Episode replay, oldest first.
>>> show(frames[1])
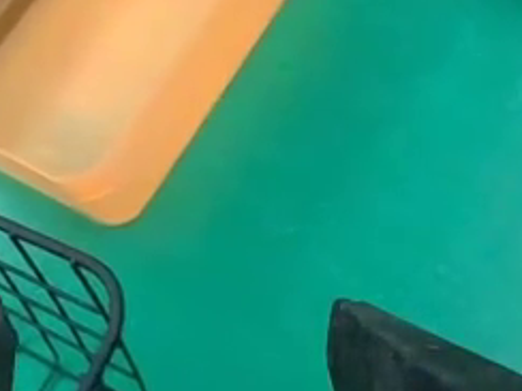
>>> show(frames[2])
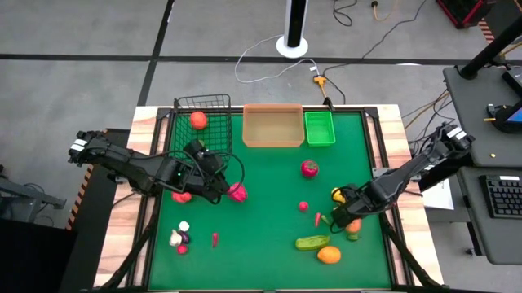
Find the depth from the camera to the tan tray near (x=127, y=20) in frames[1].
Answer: 44.0 cm
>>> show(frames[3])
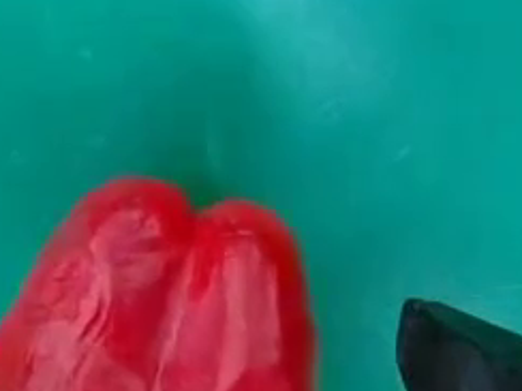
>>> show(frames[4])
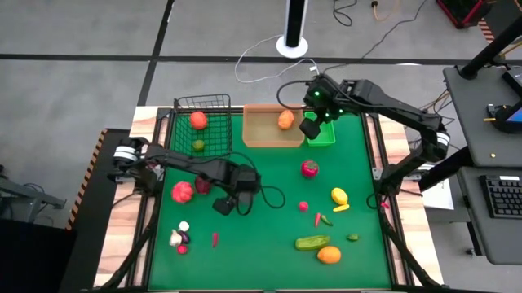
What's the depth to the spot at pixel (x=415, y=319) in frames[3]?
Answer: 10.9 cm
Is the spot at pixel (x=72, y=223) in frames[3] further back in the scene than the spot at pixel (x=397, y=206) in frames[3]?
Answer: no
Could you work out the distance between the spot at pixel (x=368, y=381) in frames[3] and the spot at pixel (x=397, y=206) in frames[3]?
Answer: 4.2 cm
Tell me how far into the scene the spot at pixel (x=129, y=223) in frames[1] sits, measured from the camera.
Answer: 36.8 cm
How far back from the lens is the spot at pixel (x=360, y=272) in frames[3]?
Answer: 16.3 cm
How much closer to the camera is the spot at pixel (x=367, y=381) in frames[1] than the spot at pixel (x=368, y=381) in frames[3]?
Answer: 7.2 cm
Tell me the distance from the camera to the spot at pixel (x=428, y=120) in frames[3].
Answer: 15.8 cm
